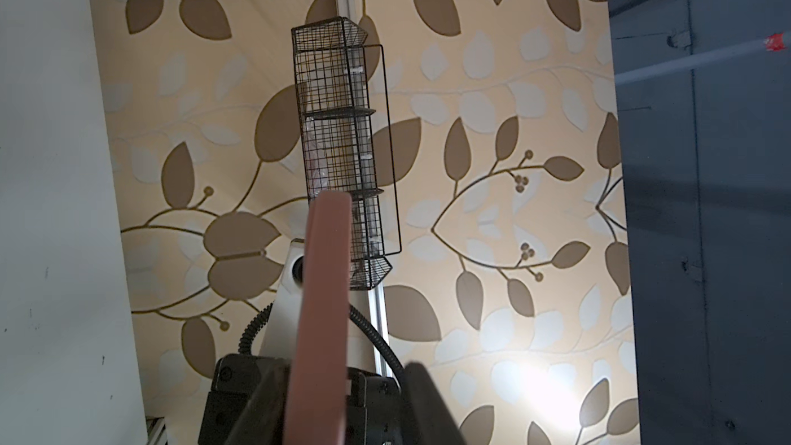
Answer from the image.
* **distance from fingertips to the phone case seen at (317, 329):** 3 centimetres
